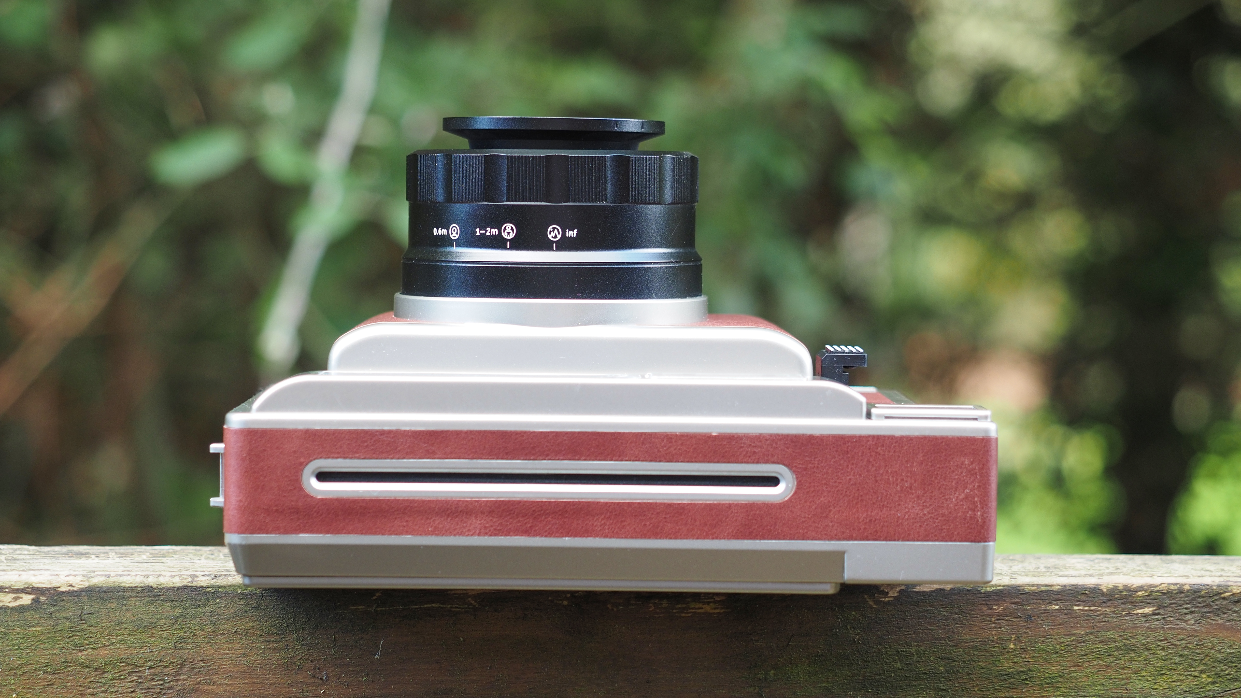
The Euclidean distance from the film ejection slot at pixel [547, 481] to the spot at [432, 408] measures 1.3 inches.
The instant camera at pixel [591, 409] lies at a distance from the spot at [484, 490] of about 1.2 inches.
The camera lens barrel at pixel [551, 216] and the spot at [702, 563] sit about 3.9 inches from each other.
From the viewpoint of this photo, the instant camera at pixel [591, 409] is 15.2 inches away.
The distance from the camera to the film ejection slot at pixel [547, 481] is 15.3 inches.
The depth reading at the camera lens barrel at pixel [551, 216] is 16.7 inches.
